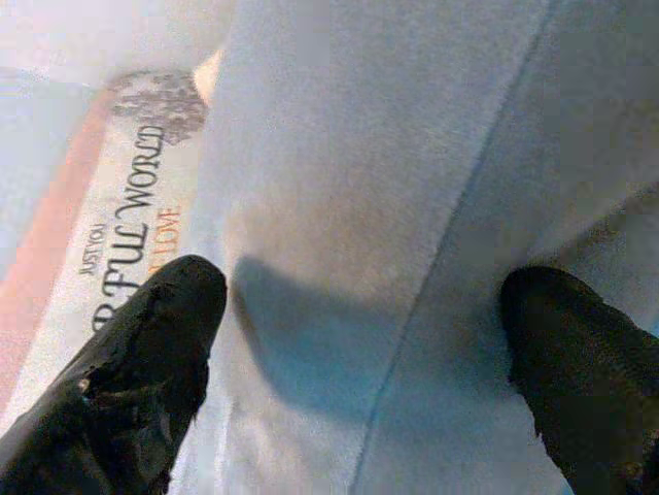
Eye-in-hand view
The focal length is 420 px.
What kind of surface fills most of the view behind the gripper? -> Most of the view is filled by a soft, pale blue-grey fabric surface with a seam or fold line running across it.
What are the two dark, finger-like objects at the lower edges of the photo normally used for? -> They are normally used for gripping and holding objects.
Camera-to-pixel (308,234) range? -> 8.9 cm.
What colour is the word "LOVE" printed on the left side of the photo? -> Orange.
quick q: pixel (348,386) under 20 cm from the cam? -> Yes.
distance pixel (299,399) and the grey fabric at (391,154) -> 6.4 cm.
